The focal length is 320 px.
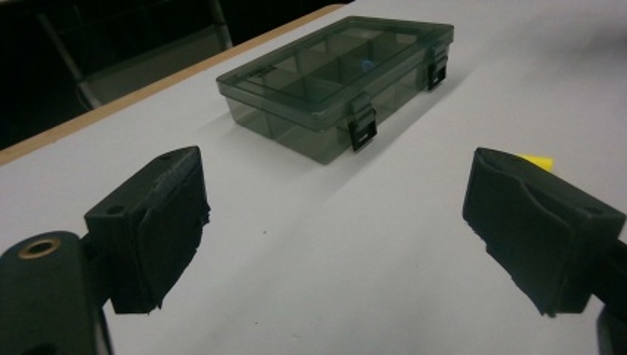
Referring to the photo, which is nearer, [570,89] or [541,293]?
[541,293]

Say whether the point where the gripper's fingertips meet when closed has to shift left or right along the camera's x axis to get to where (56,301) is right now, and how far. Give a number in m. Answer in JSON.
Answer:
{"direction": "left", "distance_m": 0.051}

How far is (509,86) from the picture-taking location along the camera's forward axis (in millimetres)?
298

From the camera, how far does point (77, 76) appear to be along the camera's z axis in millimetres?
1355

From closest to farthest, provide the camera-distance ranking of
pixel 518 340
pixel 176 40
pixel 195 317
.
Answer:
pixel 518 340, pixel 195 317, pixel 176 40

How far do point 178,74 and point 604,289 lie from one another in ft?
1.799

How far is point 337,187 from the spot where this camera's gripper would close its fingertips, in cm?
11.6

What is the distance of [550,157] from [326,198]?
0.515ft

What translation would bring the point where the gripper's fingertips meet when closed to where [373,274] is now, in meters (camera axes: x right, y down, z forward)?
(0.022, 0.050, 0.060)

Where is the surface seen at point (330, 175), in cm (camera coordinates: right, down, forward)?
(1.3, -0.2, 23.9)

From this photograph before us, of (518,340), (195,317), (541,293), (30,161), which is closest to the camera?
(541,293)

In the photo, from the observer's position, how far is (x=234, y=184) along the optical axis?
248 millimetres

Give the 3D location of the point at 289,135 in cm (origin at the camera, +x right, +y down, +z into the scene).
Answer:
(-2.0, -3.4, 26.0)

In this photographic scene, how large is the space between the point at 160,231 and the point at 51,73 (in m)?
1.835

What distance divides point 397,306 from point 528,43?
36.6cm

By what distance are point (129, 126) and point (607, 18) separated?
57.8cm

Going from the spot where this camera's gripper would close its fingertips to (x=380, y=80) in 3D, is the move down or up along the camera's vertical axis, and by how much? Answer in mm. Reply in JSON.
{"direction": "up", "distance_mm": 78}

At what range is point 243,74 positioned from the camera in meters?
0.292

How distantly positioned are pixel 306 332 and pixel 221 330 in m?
0.044

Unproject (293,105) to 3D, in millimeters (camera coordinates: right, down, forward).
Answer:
(-15, -53, 235)

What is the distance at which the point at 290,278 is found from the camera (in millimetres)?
177

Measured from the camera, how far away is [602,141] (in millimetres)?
223

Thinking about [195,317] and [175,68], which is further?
[175,68]

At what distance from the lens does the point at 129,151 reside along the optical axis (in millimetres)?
309

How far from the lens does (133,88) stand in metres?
1.599

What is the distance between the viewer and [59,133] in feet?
1.317
